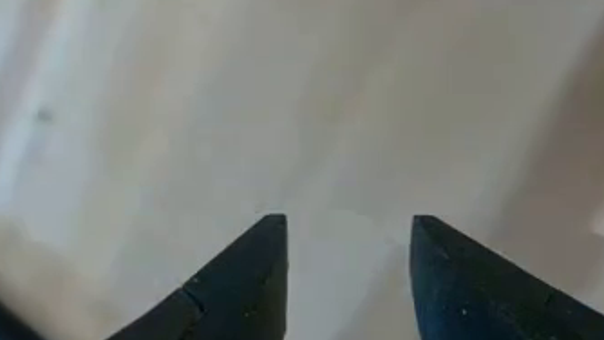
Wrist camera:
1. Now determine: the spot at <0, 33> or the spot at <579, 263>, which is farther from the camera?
The spot at <0, 33>, I'd say.
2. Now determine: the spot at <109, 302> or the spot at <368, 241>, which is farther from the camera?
The spot at <109, 302>, I'd say.
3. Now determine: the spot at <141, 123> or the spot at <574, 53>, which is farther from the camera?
The spot at <141, 123>, I'd say.
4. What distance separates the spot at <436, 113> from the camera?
Its depth is about 24.4 centimeters.
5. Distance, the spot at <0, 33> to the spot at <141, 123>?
Best guess: 10.1 centimeters.
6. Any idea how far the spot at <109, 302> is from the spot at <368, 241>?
About 15.1 centimeters apart.
